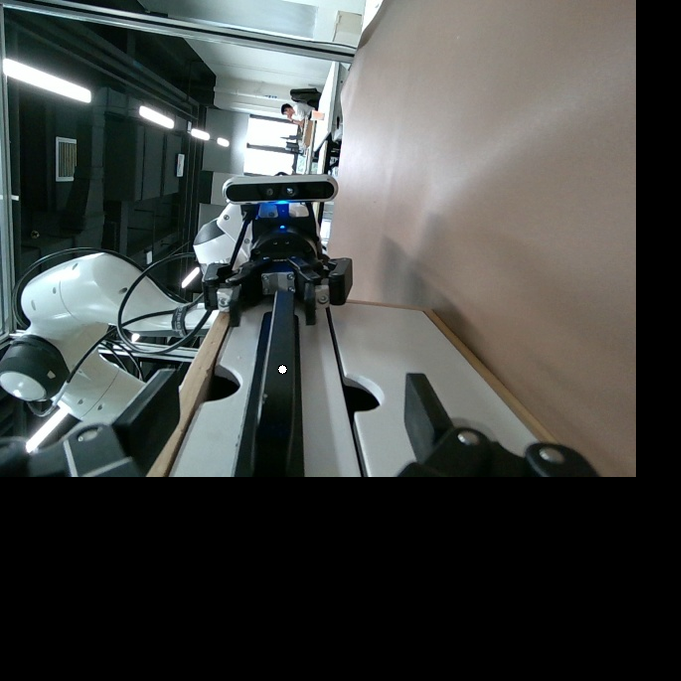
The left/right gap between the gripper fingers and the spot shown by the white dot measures 0.6 cm to the left.
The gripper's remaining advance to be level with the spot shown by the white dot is 1.1 cm.
